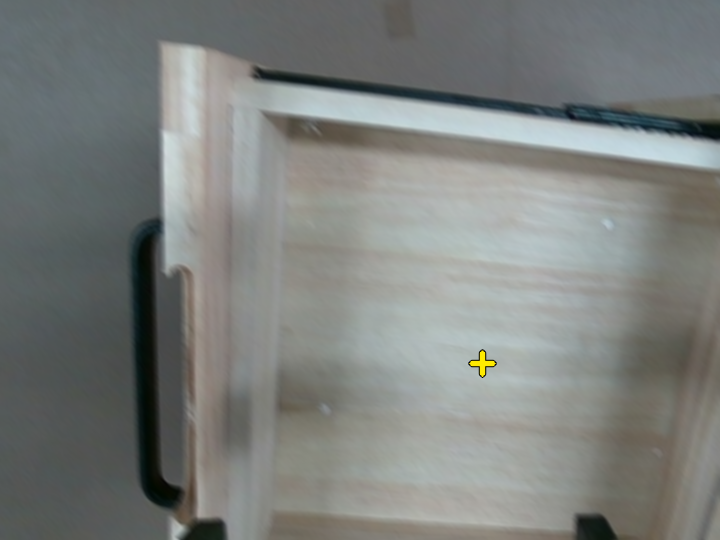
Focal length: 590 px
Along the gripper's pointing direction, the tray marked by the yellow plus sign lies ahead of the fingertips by 8.5in.
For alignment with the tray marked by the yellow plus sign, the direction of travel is right.
